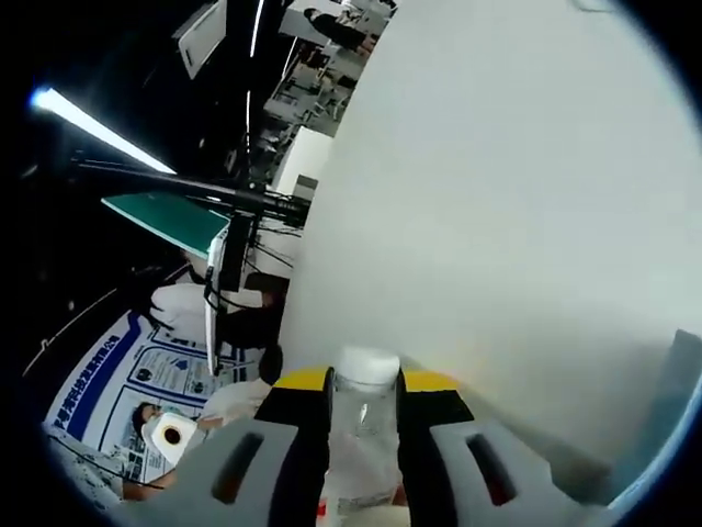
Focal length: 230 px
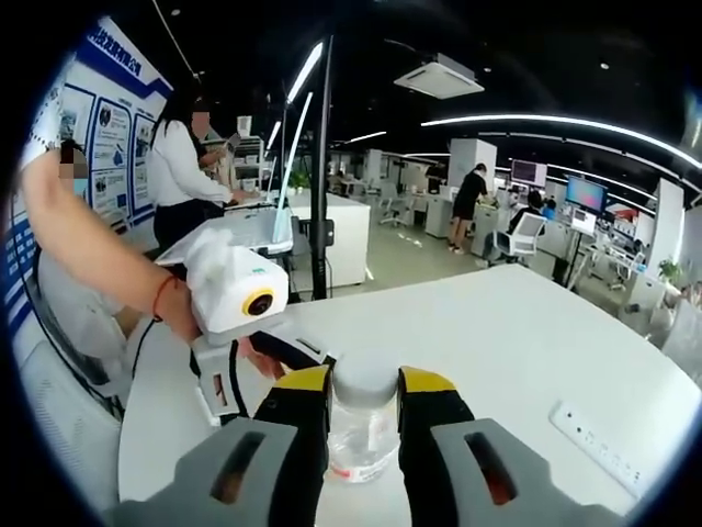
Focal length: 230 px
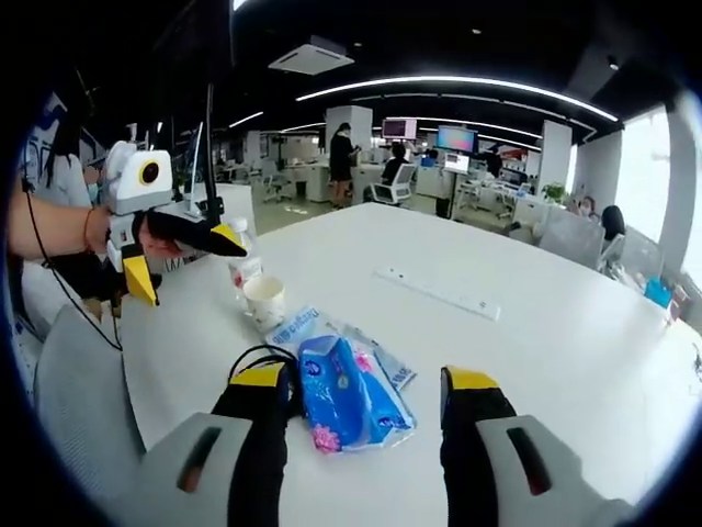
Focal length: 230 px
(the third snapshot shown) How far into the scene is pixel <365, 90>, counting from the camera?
Its depth is about 444.5cm.
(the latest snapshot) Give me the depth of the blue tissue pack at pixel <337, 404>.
Depth: 22.1cm.
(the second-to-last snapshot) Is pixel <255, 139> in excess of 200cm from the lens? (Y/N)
Y
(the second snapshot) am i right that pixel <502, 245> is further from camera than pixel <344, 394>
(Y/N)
Y
